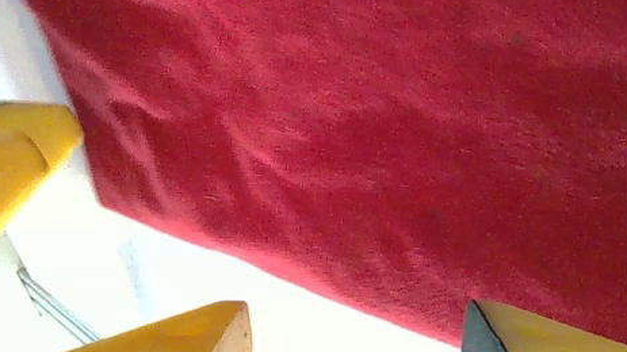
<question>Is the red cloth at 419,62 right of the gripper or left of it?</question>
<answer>Confirmed: right.</answer>
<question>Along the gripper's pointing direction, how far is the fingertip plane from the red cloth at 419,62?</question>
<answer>Looks like 0.040m.</answer>
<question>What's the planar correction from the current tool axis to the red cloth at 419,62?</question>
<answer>It's 0.012m right and 0.035m up in the gripper's frame.</answer>
